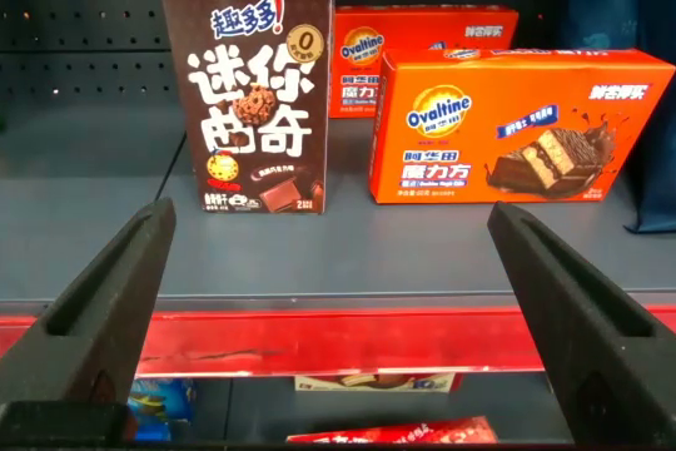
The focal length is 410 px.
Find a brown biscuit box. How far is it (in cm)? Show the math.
Position in the image: (248, 107)
Edges: (183, 106), (327, 106)
Size in the image = 327 - 183 = 144 px
Real size ≈ 8.7 cm
Distance from the camera = focal length * real size / size in the image = 410 * 8.7 / 144 = 24.8 cm
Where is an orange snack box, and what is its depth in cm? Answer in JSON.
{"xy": [508, 125], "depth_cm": 26.1}
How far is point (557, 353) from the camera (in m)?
0.09
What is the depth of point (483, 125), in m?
0.26
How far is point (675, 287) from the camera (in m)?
0.24
